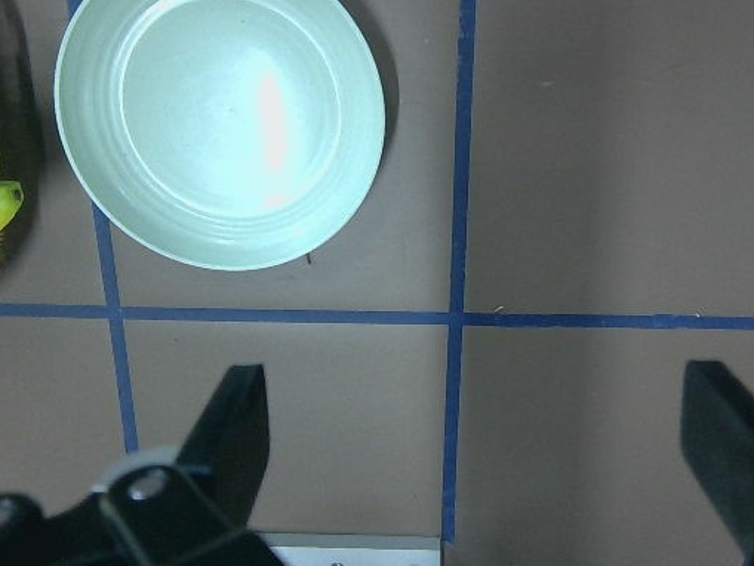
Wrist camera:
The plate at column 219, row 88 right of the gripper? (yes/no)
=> no
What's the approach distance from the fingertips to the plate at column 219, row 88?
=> 28.0 cm
